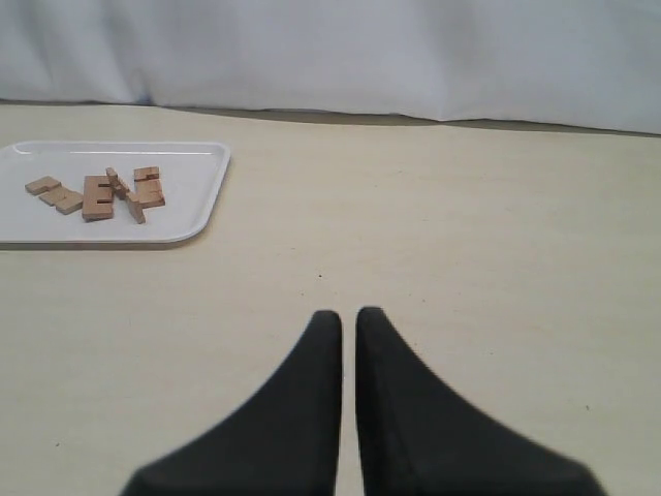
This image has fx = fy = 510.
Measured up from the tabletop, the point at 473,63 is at 0.09 metres.
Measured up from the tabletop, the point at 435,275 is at 0.00 metres.
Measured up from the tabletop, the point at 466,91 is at 0.05 metres.
